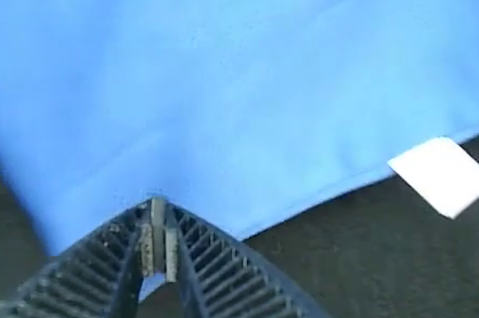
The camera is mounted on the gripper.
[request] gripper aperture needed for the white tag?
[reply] 0.7 in.
